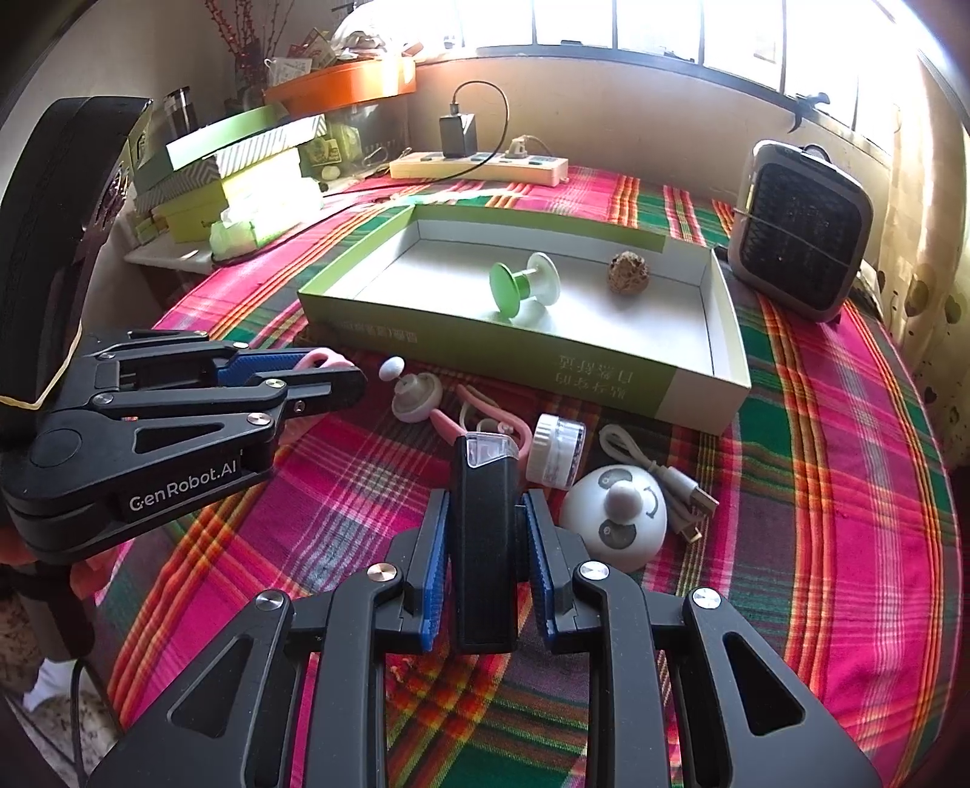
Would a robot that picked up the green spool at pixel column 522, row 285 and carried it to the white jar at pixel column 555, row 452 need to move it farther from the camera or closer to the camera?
Closer.
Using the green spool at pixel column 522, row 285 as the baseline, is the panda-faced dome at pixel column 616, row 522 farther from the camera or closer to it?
Closer.
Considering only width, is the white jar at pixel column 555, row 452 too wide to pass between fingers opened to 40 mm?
No.
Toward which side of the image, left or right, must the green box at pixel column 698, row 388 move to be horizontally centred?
Left.
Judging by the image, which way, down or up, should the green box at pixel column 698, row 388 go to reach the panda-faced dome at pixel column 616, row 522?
Down.
